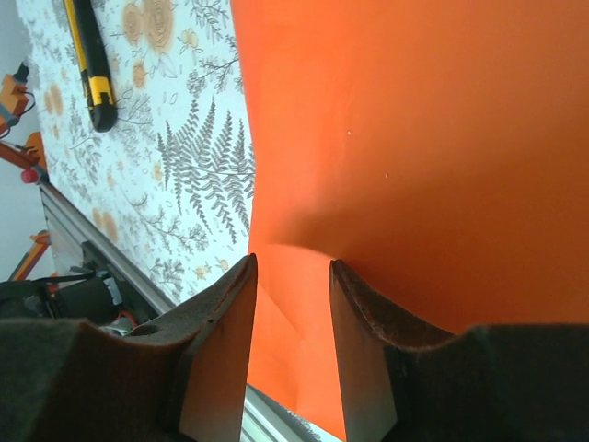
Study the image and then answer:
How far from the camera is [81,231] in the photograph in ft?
1.746

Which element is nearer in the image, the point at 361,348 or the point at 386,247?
the point at 361,348

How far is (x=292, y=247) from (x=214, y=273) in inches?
5.65

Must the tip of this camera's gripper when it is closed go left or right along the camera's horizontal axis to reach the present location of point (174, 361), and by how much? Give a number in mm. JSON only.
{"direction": "left", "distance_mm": 16}

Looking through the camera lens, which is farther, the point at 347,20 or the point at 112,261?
the point at 112,261

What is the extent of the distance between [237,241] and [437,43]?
18.3cm

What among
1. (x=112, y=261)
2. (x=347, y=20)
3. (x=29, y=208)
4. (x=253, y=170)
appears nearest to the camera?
(x=347, y=20)

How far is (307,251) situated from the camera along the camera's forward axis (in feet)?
0.542

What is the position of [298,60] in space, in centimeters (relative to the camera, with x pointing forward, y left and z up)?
(15.4, -0.1, 6.8)

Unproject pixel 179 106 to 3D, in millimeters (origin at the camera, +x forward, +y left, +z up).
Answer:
(269, 87, 84)

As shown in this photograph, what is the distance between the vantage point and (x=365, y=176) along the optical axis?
0.466 ft

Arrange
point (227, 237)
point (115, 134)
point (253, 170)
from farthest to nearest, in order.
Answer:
point (115, 134) > point (227, 237) > point (253, 170)

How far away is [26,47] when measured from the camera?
490 millimetres

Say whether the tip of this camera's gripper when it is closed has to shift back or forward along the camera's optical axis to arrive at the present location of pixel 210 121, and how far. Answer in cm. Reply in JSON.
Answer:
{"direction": "forward", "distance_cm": 9.9}

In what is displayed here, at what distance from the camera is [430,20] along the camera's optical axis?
118 millimetres

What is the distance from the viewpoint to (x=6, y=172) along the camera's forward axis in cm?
59.5

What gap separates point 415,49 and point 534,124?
0.045 metres

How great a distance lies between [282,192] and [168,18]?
171 millimetres

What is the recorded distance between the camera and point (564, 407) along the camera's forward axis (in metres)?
0.030

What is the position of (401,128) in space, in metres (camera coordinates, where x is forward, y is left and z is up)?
(0.130, -0.038, 0.033)

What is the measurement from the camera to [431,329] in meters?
0.077

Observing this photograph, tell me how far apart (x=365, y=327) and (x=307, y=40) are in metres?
0.122

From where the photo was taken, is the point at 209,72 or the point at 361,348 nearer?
the point at 361,348

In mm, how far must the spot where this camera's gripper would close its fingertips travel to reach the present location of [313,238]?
19

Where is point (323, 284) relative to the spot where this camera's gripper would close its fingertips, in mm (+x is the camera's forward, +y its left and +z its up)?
(14, -14, -10)

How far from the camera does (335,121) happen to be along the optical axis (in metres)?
0.148

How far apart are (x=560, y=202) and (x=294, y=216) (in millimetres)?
101
